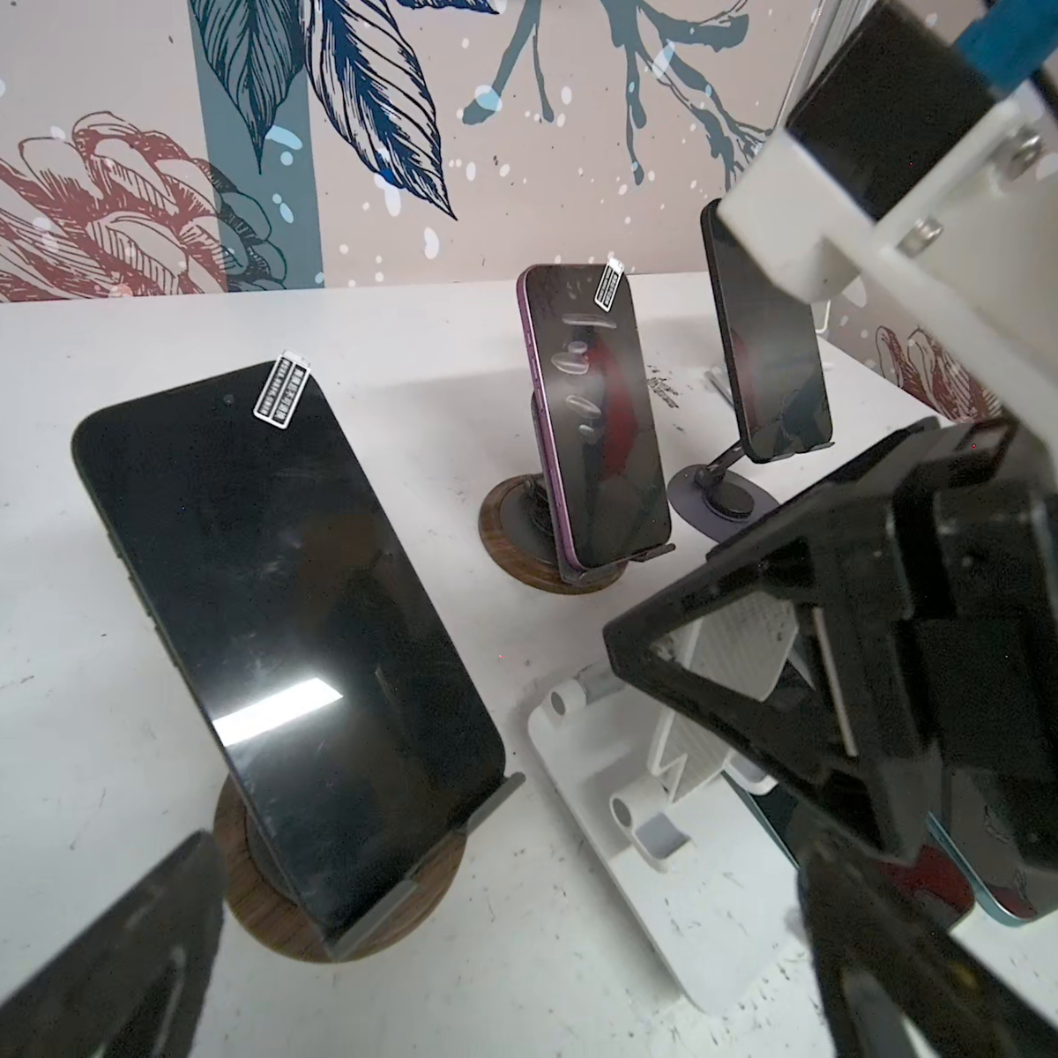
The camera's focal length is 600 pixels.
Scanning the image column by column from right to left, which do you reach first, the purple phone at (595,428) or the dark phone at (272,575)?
The purple phone.

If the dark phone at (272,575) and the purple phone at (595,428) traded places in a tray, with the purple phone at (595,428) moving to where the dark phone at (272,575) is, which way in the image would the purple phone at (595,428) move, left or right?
Left.

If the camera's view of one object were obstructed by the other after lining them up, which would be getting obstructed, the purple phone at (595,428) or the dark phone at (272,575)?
The purple phone.

